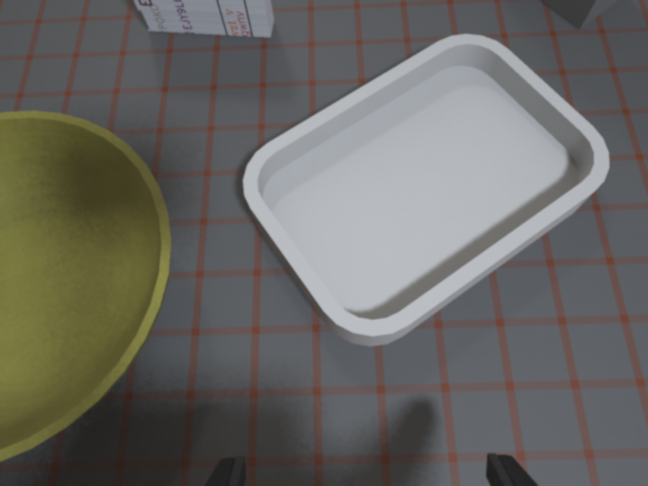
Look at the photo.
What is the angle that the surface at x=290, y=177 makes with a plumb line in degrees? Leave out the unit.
90

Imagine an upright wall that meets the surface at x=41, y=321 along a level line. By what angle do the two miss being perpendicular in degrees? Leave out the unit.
0

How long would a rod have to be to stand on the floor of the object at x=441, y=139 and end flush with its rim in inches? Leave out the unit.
0.5

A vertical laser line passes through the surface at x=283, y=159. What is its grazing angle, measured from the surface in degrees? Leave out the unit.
0

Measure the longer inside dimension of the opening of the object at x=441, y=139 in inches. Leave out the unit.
4.3

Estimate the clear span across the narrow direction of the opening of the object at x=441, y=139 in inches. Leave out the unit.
2.9

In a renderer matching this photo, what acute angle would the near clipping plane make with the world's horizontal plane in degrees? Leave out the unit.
22

